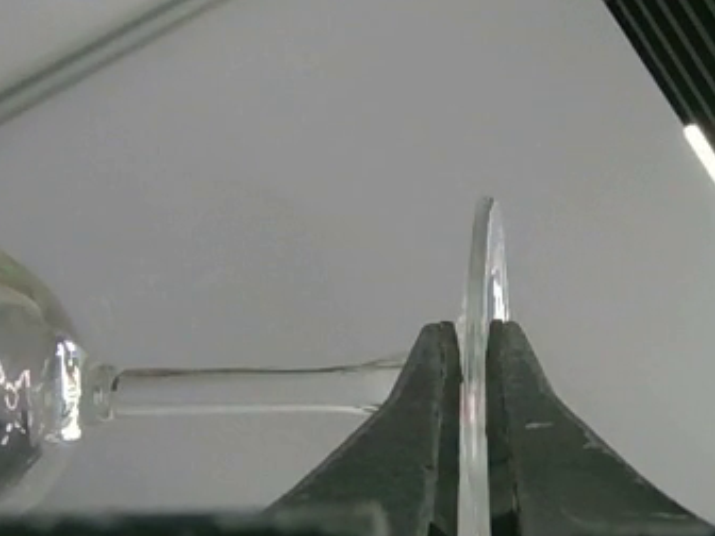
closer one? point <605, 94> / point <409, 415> point <409, 415>
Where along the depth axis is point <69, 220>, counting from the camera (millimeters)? 939 millimetres
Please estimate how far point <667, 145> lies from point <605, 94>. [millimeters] 86 millimetres
